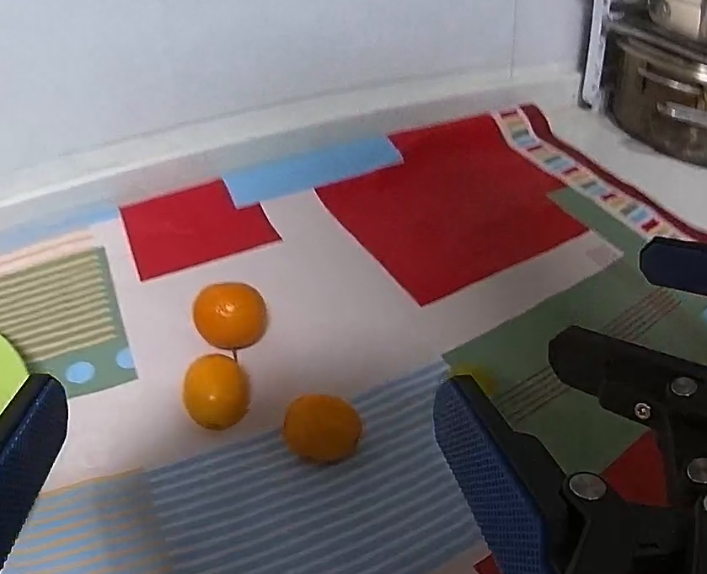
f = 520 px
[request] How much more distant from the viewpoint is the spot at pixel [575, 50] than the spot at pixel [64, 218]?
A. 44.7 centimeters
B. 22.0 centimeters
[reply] B. 22.0 centimeters
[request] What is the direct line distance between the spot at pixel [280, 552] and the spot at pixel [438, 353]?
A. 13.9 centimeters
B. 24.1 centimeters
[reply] A. 13.9 centimeters
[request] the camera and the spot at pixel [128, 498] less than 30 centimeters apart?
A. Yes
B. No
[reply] A. Yes
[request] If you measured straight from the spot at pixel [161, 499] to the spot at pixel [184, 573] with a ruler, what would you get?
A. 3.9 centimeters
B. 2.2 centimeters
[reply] A. 3.9 centimeters
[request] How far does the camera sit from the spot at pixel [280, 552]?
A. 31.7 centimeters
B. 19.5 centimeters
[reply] B. 19.5 centimeters
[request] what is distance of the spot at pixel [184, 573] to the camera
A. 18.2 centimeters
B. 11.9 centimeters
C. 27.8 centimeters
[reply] A. 18.2 centimeters
